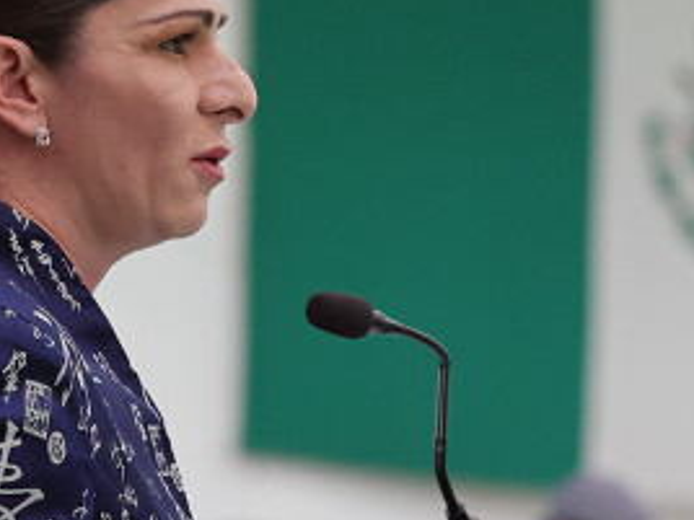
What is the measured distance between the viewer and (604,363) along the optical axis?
15.0 meters

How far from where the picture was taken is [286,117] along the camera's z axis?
44.8ft

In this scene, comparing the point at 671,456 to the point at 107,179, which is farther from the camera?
the point at 671,456

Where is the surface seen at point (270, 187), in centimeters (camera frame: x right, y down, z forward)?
(-20, -19, 1358)

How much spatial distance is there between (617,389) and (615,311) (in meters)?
0.24

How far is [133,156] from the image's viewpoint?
9.25 ft

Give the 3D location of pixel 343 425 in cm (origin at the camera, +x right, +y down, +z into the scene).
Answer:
(-1, 45, 1384)

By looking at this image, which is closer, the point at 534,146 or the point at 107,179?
the point at 107,179

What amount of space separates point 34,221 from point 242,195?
10.9 m

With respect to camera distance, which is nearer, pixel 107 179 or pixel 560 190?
pixel 107 179

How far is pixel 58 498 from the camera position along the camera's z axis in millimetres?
2431

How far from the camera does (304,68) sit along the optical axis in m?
13.7

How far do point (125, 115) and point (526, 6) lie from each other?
11.9m

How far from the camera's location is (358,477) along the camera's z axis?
14185 mm

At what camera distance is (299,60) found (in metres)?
13.7

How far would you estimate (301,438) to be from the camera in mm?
13777

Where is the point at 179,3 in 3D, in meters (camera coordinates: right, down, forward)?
(-0.09, -0.14, 2.82)

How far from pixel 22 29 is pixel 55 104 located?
48 mm

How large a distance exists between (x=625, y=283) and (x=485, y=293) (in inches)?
41.3

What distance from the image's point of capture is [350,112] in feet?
45.5

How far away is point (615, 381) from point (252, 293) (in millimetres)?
1825
